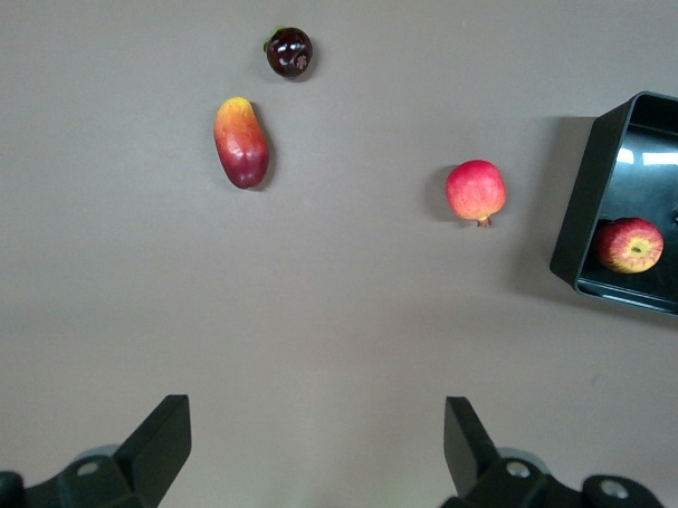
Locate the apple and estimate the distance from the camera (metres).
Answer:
(629,246), 0.532 metres

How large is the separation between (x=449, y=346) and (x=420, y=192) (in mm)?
232

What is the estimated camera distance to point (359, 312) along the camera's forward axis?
2.116 feet

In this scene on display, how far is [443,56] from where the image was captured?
0.583m

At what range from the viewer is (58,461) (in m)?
0.724

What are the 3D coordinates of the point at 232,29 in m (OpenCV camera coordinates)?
(-0.147, -0.312, 0.601)

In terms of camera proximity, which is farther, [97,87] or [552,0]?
[97,87]

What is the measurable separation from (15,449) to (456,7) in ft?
3.192

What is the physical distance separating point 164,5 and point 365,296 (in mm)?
500

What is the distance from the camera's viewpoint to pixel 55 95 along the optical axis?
2.080ft

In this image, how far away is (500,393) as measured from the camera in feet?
2.114

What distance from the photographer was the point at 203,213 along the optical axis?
643mm

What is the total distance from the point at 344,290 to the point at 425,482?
334 millimetres

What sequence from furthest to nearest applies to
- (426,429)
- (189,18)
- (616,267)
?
(426,429)
(189,18)
(616,267)

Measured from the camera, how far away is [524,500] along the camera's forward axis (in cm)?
9.3

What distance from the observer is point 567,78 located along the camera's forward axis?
0.575 meters

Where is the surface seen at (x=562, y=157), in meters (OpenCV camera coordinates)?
(0.308, -0.132, 0.590)

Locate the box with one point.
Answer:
(582, 223)

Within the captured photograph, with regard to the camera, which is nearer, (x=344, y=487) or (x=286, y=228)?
(x=286, y=228)
